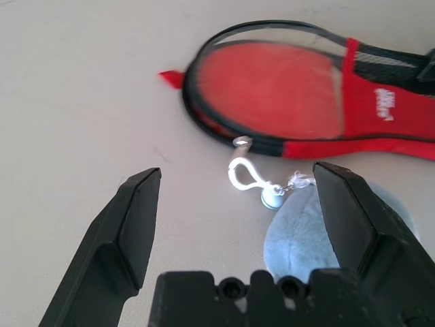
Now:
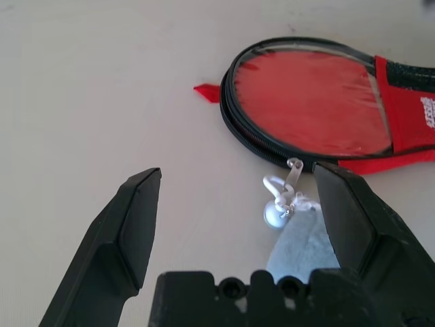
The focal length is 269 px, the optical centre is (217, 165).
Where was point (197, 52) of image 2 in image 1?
[168, 40]
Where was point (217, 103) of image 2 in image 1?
[180, 89]
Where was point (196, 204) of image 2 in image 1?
hidden
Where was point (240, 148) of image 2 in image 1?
[196, 133]
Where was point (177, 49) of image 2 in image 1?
[149, 36]
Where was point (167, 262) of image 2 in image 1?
hidden
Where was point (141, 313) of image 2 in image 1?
hidden
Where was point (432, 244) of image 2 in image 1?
hidden
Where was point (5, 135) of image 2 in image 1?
out of view
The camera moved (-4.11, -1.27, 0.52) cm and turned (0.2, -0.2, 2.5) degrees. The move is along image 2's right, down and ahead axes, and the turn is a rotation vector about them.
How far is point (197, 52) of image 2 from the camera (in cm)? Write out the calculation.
In image 1: (168, 40)
Lens distortion: small
Corrected for the turn = (168, 40) rotated by (-0.2, 0.2, -2.5) degrees = (164, 43)
Parallax in x = 164 - 197 = -33 px
Pixels from centre = 164 - 217 = -53 px
Depth = (focal length × move right - pixels from centre × move ahead) / parallax = (269 × (-4.11) - (-53) × 0.52) / (-33) = (-1105.59 - (-27.56)) / (-33) = -1078.03 / (-33) = 32.7 cm
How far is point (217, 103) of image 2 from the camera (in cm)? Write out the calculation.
In image 1: (180, 89)
Lens distortion: small
Corrected for the turn = (180, 89) rotated by (-0.2, 0.2, -2.5) degrees = (178, 92)
Parallax in x = 178 - 217 = -39 px
Pixels from centre = 178 - 217 = -39 px
Depth = (focal length × move right - pixels from centre × move ahead) / parallax = (269 × (-4.11) - (-39) × 0.52) / (-39) = (-1105.59 - (-20.28)) / (-39) = -1085.31 / (-39) = 27.8 cm
